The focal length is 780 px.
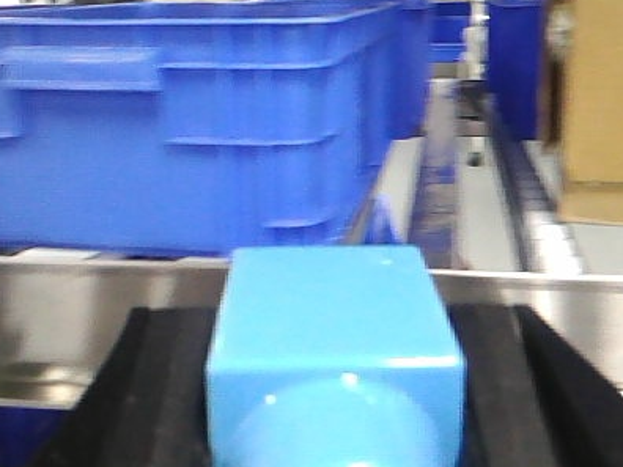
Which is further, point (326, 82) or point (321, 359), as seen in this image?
point (326, 82)

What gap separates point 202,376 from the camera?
0.099 metres

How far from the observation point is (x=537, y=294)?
17.27 inches

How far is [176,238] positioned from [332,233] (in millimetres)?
106

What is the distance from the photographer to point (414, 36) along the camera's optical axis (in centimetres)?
87.9

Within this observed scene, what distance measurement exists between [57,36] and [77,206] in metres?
0.115

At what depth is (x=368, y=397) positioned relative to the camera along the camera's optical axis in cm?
9.2

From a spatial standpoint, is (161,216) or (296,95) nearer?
(296,95)

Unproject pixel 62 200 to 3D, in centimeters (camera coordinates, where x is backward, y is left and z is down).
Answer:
(-53.7, 17.0, -2.3)

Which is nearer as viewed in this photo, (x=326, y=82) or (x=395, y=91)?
(x=326, y=82)

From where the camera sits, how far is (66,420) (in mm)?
91

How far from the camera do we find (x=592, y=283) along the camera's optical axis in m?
0.431

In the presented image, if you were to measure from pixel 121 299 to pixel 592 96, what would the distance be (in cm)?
33.6

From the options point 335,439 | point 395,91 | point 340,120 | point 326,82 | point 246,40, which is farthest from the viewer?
point 395,91

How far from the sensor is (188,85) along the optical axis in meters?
0.466

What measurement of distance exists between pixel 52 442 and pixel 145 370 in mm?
14

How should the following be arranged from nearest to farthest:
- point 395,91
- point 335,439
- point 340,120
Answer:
point 335,439 < point 340,120 < point 395,91

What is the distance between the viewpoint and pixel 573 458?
0.086m

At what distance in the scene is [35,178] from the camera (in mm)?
537

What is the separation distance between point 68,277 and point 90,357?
1.99 inches

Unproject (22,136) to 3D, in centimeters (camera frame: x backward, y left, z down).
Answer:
(-52.9, 19.5, -6.6)

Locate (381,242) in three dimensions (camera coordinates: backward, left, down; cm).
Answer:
(-51.1, -4.6, 0.6)

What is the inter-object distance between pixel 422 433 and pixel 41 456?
41mm
